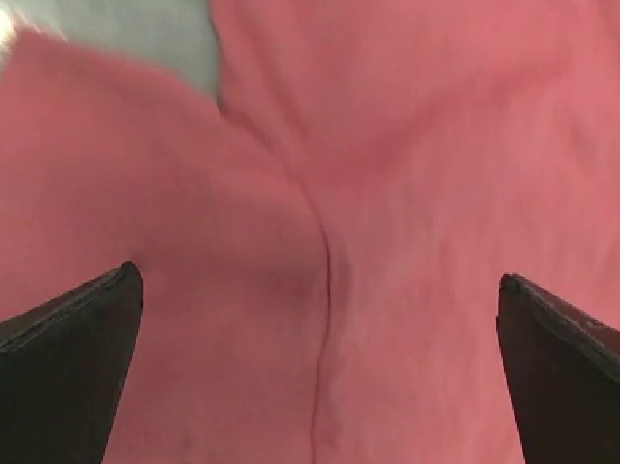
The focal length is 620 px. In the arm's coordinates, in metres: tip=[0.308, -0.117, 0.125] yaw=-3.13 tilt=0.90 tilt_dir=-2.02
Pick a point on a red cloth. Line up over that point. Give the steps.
Red cloth: at (543, 53)
Where the gripper would land: (188, 227)
Offset right in the picture: about 0.183 m
Offset up in the picture: about 0.083 m
Picture right, in the arm's axes = (cos(yaw), sin(yaw)) = (cos(-3.13), sin(-3.13)) = (-1.000, -0.012)
Picture up, in the arm's axes = (-sin(yaw), cos(yaw)) = (0.012, -1.000)
Move = offset right * picture right + offset up * picture up = 0.183 * (-1.000, -0.012) + 0.083 * (0.012, -1.000) = (-0.182, -0.085) m
Target = tip + move = (0.308, -0.117) + (-0.182, -0.085) = (0.126, -0.202) m
Distance to move = sqrt((-0.182)^2 + (-0.085)^2) = 0.201 m
Lined up already (within 0.02 m)? 0.201 >= 0.02, so no
